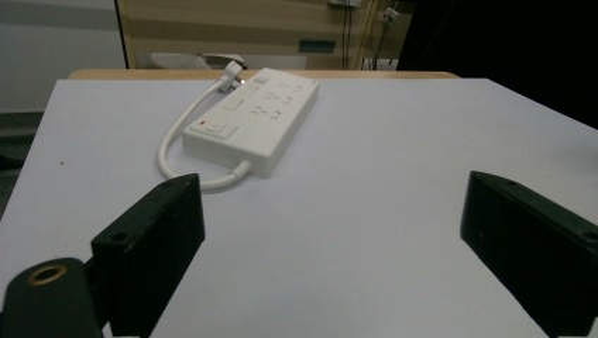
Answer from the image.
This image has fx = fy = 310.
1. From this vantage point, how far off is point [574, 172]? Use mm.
393
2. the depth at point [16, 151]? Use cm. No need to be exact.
117
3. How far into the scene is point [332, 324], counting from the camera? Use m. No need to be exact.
0.18
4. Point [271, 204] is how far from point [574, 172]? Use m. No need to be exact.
0.41
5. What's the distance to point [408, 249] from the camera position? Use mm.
236
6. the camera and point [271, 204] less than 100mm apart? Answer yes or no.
No.
